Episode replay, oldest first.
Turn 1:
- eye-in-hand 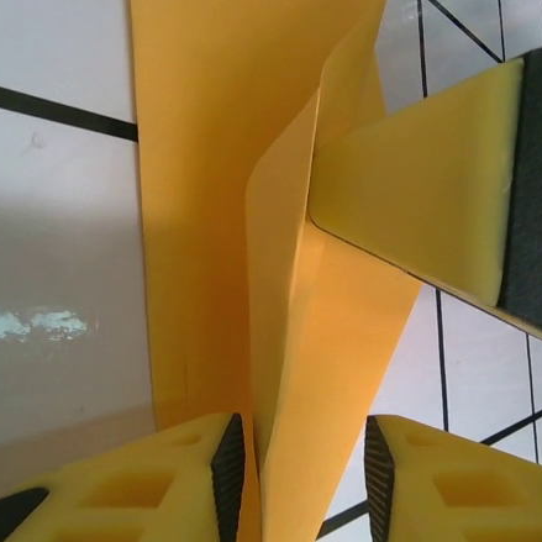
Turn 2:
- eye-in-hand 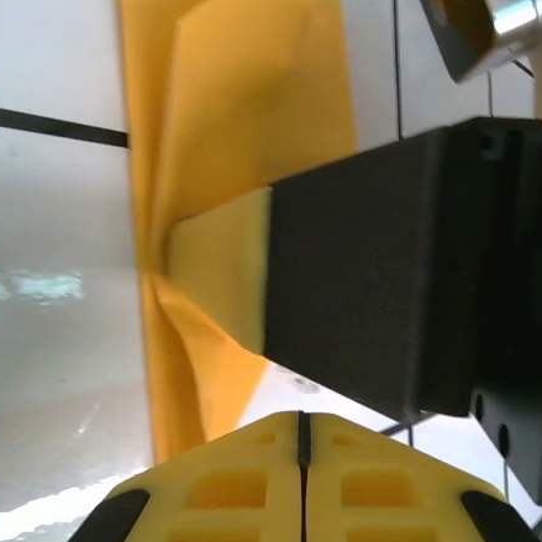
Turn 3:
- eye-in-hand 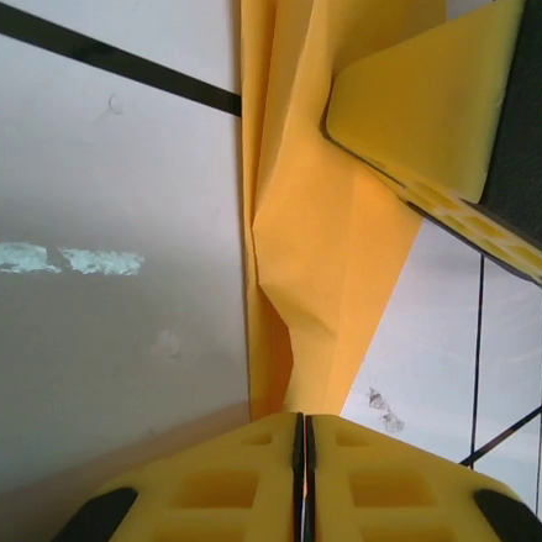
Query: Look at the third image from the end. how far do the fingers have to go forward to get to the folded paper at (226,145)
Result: ~5.6 centimetres
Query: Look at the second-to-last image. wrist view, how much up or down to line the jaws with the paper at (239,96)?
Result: up 5.0 centimetres
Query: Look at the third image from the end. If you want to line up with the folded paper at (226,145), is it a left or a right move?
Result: left
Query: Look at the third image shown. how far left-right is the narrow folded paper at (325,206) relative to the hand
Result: right 0.5 centimetres
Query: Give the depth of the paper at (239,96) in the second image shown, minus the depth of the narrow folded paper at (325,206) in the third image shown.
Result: 3.7 centimetres
